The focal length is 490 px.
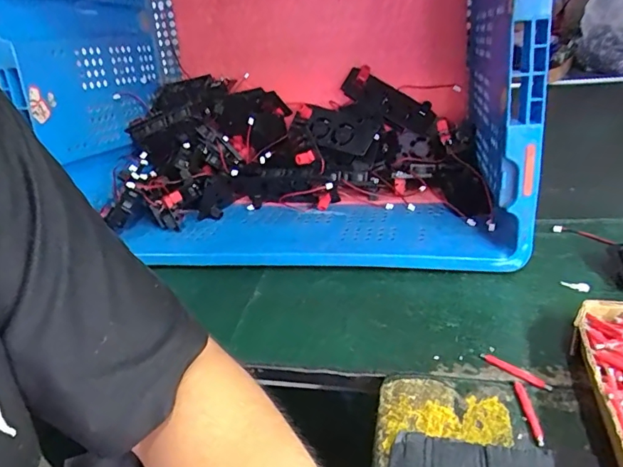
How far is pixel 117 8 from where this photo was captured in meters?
0.735

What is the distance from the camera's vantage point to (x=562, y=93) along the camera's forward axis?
1245mm

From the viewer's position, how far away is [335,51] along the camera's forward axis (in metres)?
0.755

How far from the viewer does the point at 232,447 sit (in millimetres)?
255

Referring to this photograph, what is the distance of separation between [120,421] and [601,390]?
0.997 ft

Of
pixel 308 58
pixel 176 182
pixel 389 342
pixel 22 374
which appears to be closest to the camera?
pixel 22 374

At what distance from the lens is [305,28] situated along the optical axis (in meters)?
0.761

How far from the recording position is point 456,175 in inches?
26.24

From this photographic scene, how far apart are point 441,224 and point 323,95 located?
0.306 m

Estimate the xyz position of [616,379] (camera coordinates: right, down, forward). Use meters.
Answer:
(0.212, 0.101, 0.341)

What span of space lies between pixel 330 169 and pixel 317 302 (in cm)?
27.5

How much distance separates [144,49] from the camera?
797 mm

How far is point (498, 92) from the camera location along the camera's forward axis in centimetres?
51.6

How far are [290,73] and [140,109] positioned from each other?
0.792 feet

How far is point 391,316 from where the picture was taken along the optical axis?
1.584 feet

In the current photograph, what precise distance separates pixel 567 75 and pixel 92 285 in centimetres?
123.9

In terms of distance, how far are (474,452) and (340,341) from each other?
6.17 inches

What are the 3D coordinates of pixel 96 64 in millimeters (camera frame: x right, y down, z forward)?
(-304, -239, 689)

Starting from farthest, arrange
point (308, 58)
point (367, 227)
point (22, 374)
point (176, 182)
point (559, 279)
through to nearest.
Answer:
point (308, 58)
point (176, 182)
point (367, 227)
point (559, 279)
point (22, 374)

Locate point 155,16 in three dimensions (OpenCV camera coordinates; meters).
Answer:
(-0.255, -0.357, 0.800)

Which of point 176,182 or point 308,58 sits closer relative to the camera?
point 176,182

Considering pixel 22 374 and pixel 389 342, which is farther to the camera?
pixel 389 342

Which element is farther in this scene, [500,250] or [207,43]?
[207,43]
